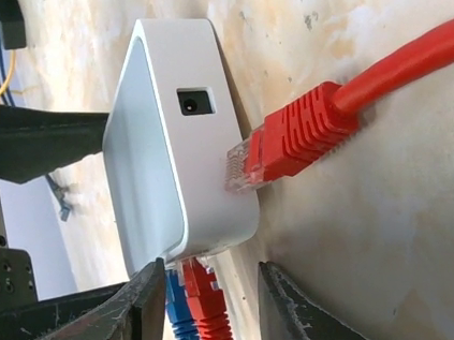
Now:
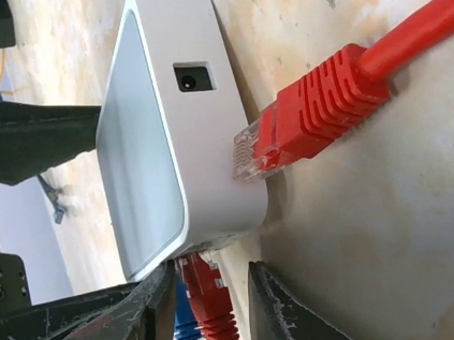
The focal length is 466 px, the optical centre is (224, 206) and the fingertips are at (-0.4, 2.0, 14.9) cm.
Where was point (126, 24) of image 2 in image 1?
[133, 49]
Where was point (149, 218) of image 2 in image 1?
[152, 222]
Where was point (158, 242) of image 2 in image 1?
[160, 246]
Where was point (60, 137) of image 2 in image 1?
[69, 141]
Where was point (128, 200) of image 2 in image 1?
[132, 205]
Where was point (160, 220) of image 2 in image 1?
[162, 225]
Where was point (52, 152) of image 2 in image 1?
[60, 154]
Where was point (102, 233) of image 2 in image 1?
[106, 230]
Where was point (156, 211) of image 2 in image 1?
[158, 217]
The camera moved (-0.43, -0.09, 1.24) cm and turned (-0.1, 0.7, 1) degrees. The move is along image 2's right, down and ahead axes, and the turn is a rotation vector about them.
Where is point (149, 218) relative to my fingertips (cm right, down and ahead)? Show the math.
Match in image 1: (152, 222)
Lens distortion: small
With the camera's turn undone = (152, 222) rotated by (0.1, -0.7, -1) degrees = (146, 223)
Shift in y = 223 − 218 = 5 px, too small to triangulate
Estimated depth ≈ 14.1 cm
Right of the camera = (x − centre x) × depth ÷ focal length = (149 − 224) × 14.1 ÷ 466 = -2.3 cm
Down from the camera = (y − centre y) × depth ÷ focal length = (218 − 206) × 14.1 ÷ 466 = 0.4 cm
From the fingertips = (right, down, depth) − fingertips = (-2.3, 0.4, 14.1) − (-0.4, 2.0, 14.9) = (-1.9, -1.6, -0.8) cm
Between the fingers? maybe
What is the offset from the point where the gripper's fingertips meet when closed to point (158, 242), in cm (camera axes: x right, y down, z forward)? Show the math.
Match in image 1: (160, 246)
Lens distortion: small
With the camera's turn undone = (160, 246) rotated by (0.1, -0.7, -1) degrees = (155, 246)
Shift in y = 246 − 242 = 4 px, too small to triangulate
Estimated depth ≈ 13.8 cm
Right of the camera = (x − centre x) × depth ÷ focal length = (158 − 224) × 13.8 ÷ 466 = -2.0 cm
Down from the camera = (y − centre y) × depth ÷ focal length = (242 − 206) × 13.8 ÷ 466 = 1.1 cm
From the fingertips = (right, down, depth) − fingertips = (-2.0, 1.1, 13.8) − (-0.4, 2.0, 14.9) = (-1.6, -0.9, -1.1) cm
Between the fingers? maybe
